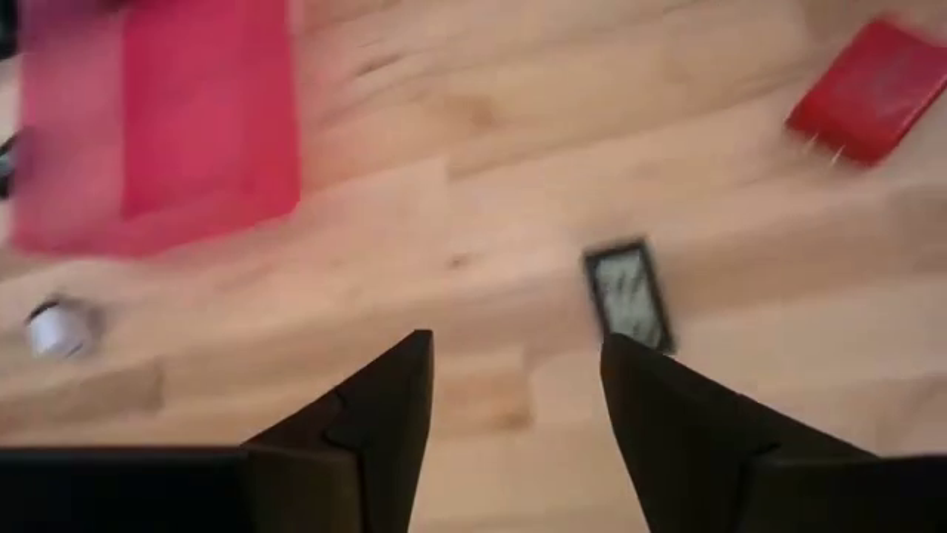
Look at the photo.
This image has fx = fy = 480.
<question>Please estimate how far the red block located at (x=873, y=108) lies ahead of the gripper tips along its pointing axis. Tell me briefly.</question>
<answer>14.8 cm along the approach axis.</answer>
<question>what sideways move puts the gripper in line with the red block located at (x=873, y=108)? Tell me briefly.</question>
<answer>Just about 18.3 cm to the right.</answer>
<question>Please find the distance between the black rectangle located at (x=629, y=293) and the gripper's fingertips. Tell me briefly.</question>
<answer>Around 16.1 cm to the black rectangle located at (x=629, y=293).</answer>
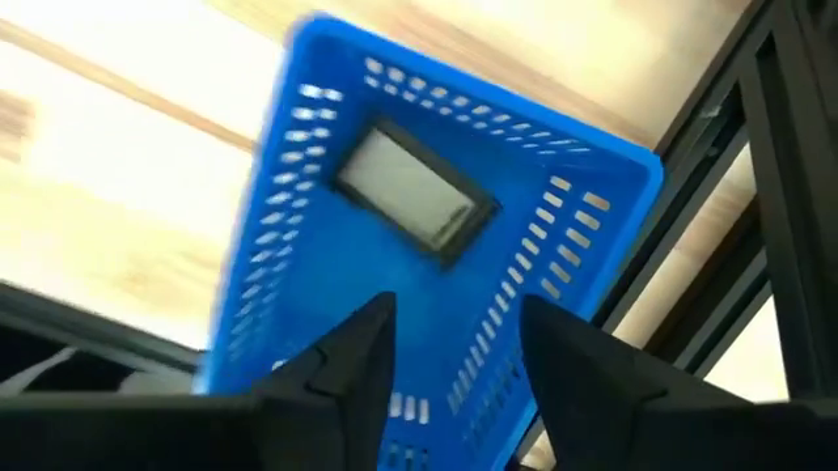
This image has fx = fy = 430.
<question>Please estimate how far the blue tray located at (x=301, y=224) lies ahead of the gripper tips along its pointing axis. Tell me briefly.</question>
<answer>7.3 cm along the approach axis.</answer>
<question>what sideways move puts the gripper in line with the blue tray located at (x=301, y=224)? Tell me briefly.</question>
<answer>Just about 6.0 cm to the left.</answer>
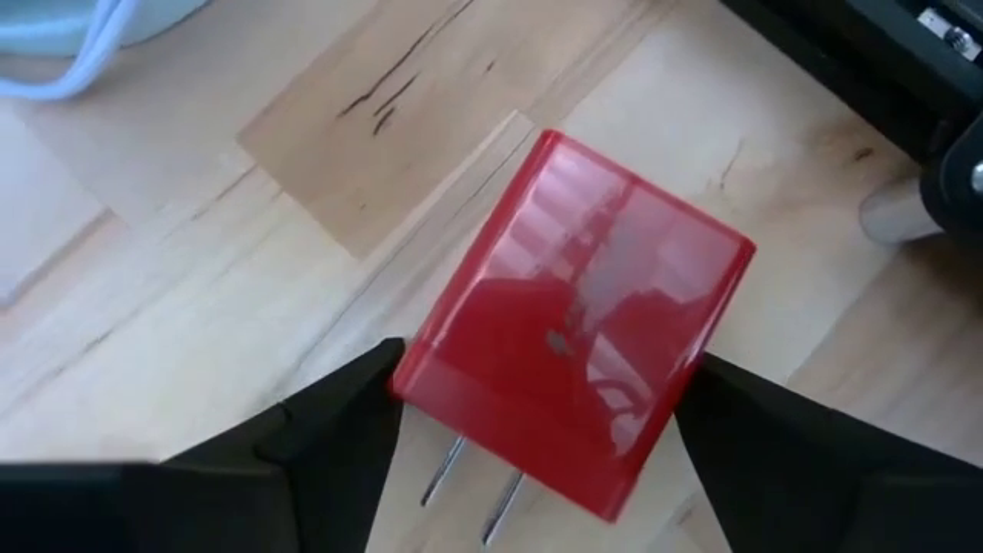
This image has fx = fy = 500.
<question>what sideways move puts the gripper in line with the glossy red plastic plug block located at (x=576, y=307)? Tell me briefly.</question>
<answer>Just about 0.4 cm to the right.</answer>
